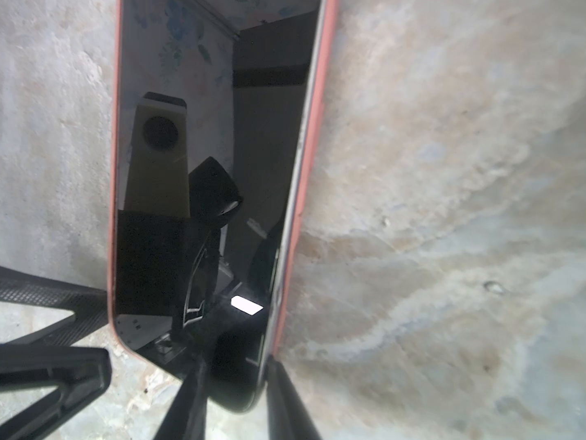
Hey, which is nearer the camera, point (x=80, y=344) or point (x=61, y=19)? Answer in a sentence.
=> Between point (x=80, y=344) and point (x=61, y=19), the one that comes first in depth is point (x=61, y=19).
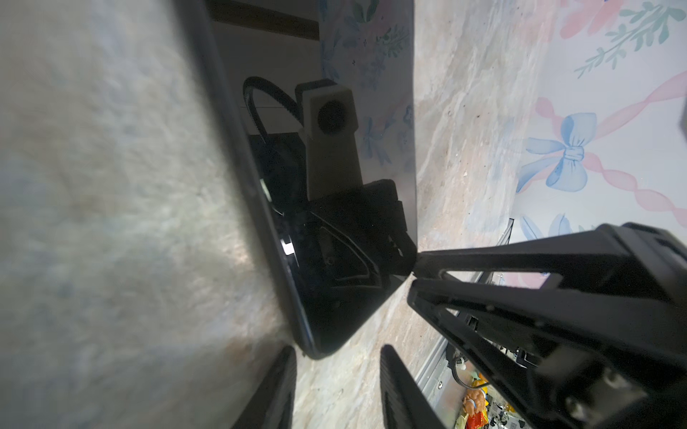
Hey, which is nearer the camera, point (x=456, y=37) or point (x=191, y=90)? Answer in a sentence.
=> Between point (x=456, y=37) and point (x=191, y=90), the one that comes first in depth is point (x=191, y=90).
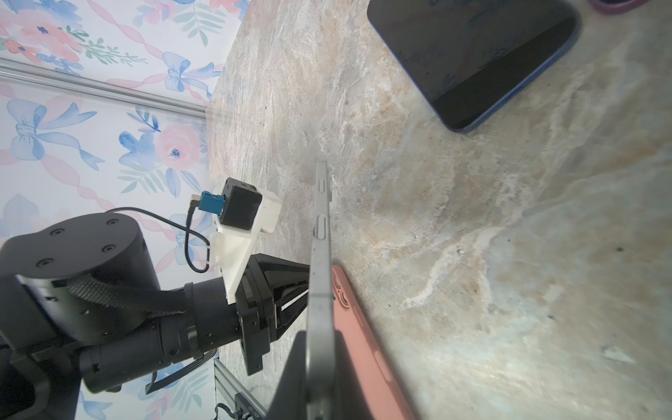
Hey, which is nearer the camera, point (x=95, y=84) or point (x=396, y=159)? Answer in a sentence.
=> Between point (x=95, y=84) and point (x=396, y=159), the one that comes first in depth is point (x=396, y=159).
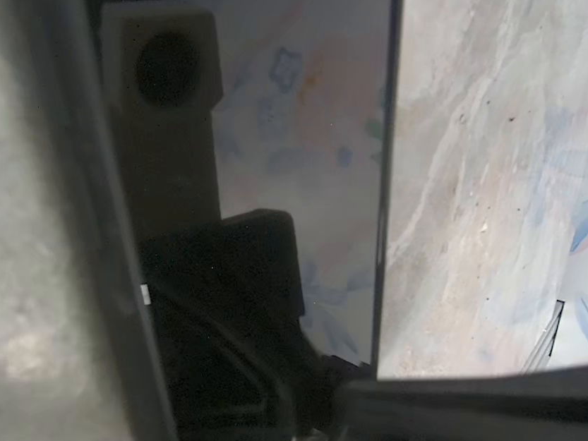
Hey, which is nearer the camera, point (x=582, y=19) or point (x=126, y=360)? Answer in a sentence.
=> Between point (x=582, y=19) and point (x=126, y=360), the one that comes first in depth is point (x=126, y=360).
